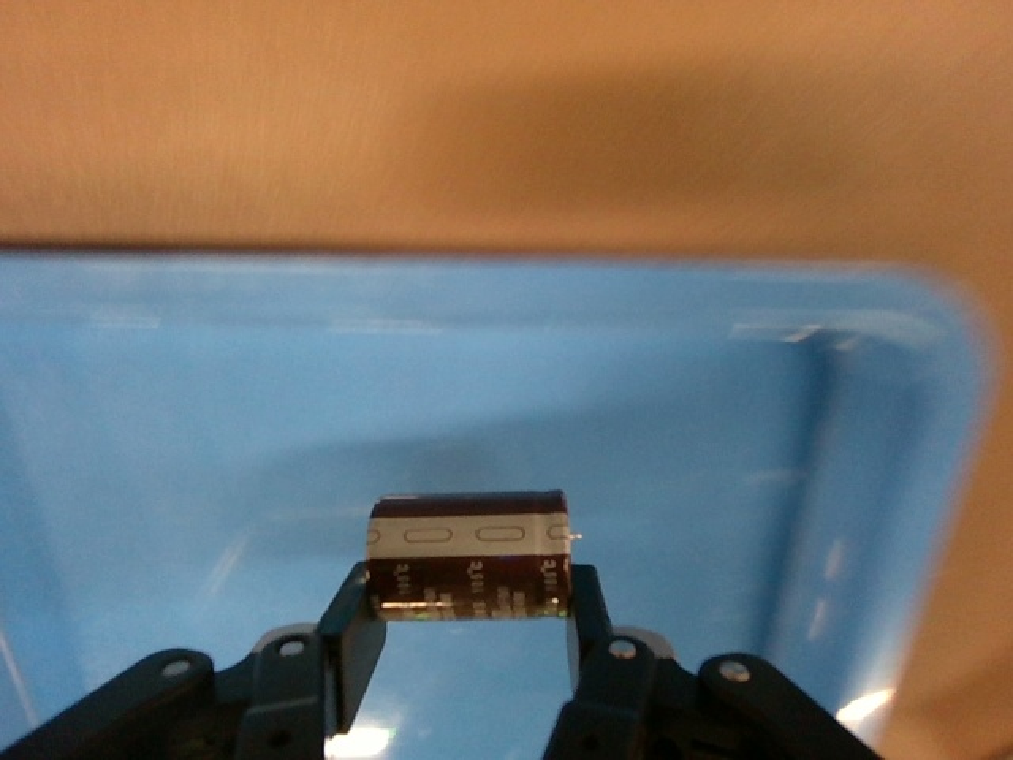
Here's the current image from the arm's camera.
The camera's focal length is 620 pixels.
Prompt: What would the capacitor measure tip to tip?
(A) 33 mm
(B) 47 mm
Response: (B)

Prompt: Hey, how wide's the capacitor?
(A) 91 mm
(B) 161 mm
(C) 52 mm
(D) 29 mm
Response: (D)

